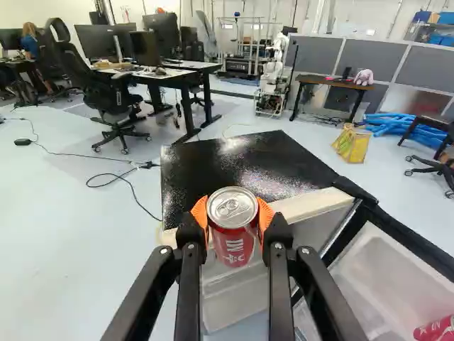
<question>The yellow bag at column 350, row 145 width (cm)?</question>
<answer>Looks like 37.9 cm.</answer>
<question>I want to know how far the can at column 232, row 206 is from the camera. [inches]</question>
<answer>Approximately 7.4 in.</answer>
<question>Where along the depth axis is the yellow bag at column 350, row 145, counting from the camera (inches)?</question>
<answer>76.5 in.</answer>
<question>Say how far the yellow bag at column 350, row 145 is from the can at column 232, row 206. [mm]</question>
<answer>Just about 2252 mm.</answer>
